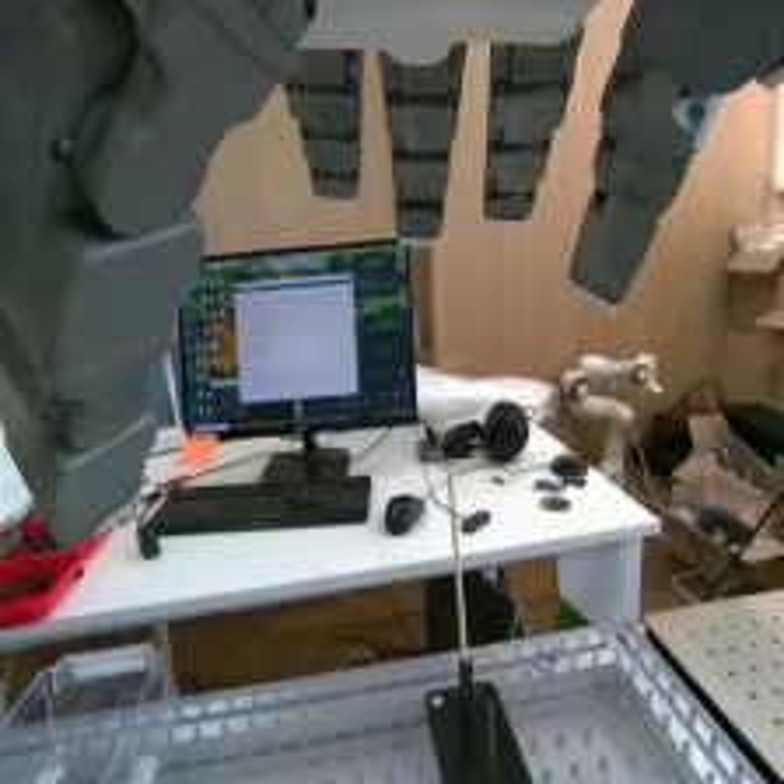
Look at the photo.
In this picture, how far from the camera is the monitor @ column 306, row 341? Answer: 109.7 cm
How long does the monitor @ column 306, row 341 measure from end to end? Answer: 52.1 cm
